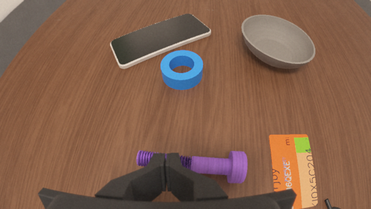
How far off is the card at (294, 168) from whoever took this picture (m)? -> Somewhere near 0.172 metres.
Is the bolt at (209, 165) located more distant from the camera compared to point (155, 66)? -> no
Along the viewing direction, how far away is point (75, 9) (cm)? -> It's 40.1 centimetres away.
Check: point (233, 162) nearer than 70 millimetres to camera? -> no
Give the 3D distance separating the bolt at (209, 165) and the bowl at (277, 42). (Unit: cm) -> Roughly 24.3 centimetres.
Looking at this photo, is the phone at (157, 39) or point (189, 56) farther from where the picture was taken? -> The phone at (157, 39) is further.
